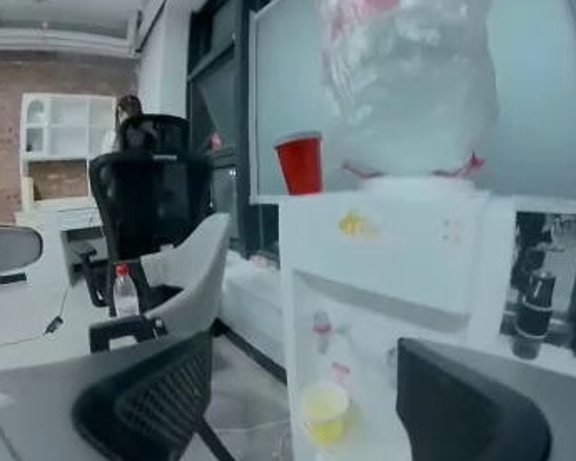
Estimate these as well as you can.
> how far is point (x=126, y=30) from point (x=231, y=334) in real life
approximately 3.5 m
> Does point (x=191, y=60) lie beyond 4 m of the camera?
nope
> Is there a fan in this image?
nope
